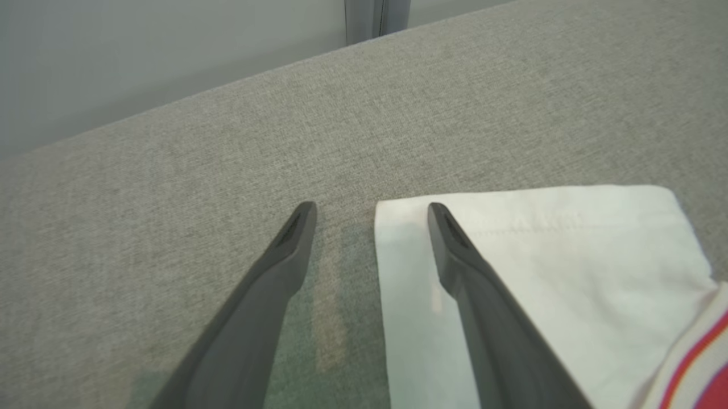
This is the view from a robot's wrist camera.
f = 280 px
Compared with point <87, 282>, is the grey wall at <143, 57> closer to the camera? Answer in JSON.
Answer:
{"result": false}
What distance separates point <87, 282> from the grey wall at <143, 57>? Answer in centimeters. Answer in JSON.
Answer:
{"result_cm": 34.3}
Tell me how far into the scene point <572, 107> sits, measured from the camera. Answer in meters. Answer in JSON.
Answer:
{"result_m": 0.134}
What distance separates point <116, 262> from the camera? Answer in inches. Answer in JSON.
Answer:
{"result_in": 4.3}
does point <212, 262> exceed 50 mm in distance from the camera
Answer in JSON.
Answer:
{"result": true}
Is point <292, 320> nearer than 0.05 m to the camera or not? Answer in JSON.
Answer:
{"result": false}
